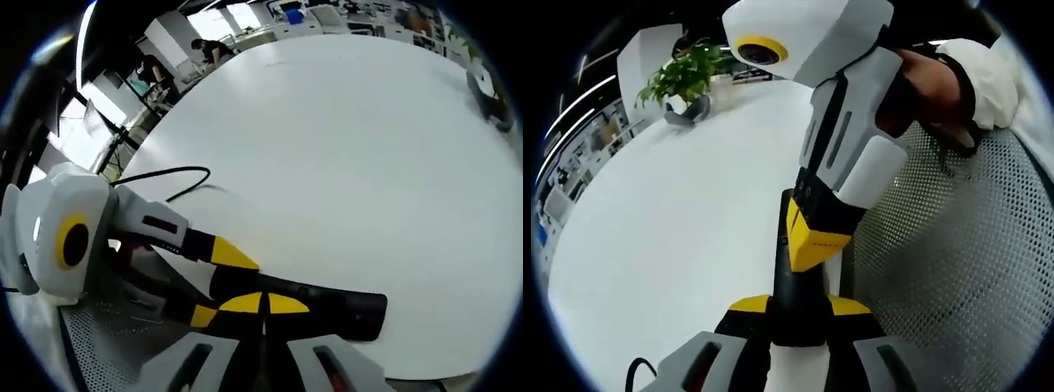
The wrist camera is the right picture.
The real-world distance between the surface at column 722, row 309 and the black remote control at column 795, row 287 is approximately 7 cm.
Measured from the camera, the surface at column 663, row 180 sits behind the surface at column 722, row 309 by 12 cm.
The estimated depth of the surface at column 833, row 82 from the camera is 8 cm.
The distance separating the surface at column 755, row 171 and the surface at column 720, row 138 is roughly 17 cm.
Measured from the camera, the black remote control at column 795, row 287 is 11 cm away.
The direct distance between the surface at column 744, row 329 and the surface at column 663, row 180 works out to 30 cm.
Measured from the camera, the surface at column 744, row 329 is 6 cm away.
